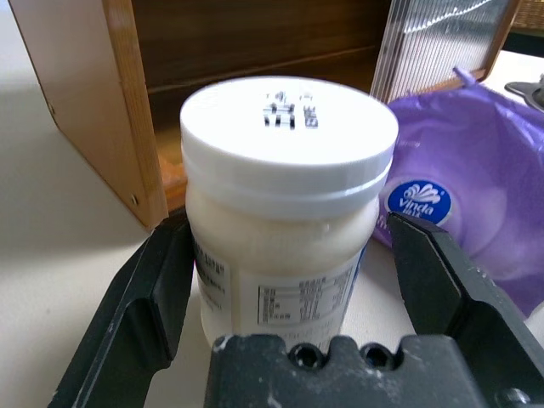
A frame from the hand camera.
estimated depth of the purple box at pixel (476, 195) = 13.5 cm.
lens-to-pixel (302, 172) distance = 6.5 cm.
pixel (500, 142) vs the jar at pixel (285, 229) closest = The jar at pixel (285, 229).
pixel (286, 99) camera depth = 8.5 cm.
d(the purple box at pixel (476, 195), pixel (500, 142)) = 2.3 cm.
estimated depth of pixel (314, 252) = 7.9 cm.
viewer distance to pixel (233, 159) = 6.4 cm.
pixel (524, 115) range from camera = 12.3 cm.
